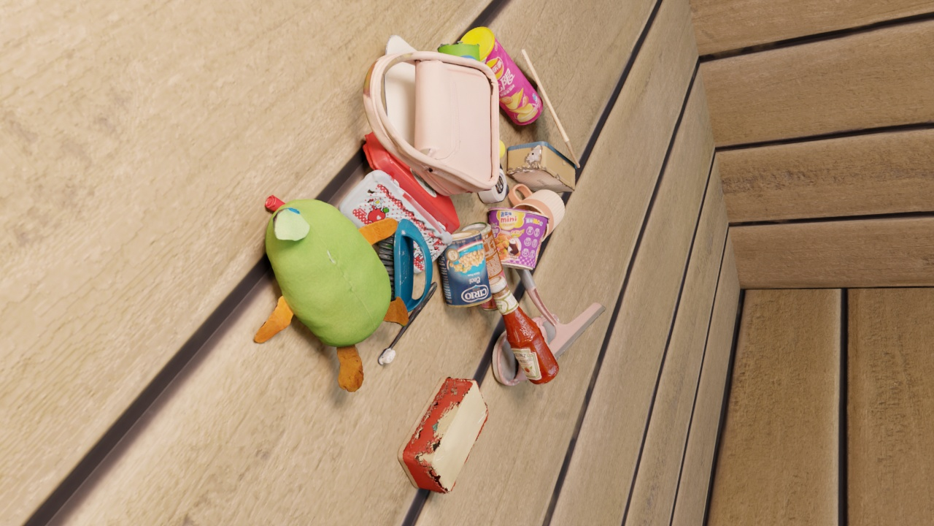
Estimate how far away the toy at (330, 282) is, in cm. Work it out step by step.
Edge pixels: (339, 211), (340, 387)
Real size across the line of sight: about 20.9 cm
Size in the image = sqrt((340 - 339)^2 + (387 - 211)^2) = 176 px
Focal length: about 670 px
Distance = focal length * real size / size in the image = 670 * 20.9 / 176 = 79.6 cm
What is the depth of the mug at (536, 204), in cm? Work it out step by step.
Edge pixels: (516, 184), (559, 223)
Real size across the line of sight: about 11.3 cm
Size in the image = sqrt((559 - 516)^2 + (223 - 184)^2) = 58 px
Distance = focal length * real size / size in the image = 670 * 11.3 / 58 = 130.5 cm
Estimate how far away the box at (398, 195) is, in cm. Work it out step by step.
Edge pixels: (362, 146), (458, 227)
Real size across the line of sight: about 17.9 cm
Size in the image = sqrt((458 - 362)^2 + (227 - 146)^2) = 126 px
Distance = focal length * real size / size in the image = 670 * 17.9 / 126 = 95.2 cm
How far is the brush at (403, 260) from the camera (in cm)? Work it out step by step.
Edge pixels: (397, 222), (424, 298)
Real size across the line of sight: about 11.0 cm
Size in the image = sqrt((424 - 397)^2 + (298 - 222)^2) = 81 px
Distance = focal length * real size / size in the image = 670 * 11.0 / 81 = 91.0 cm
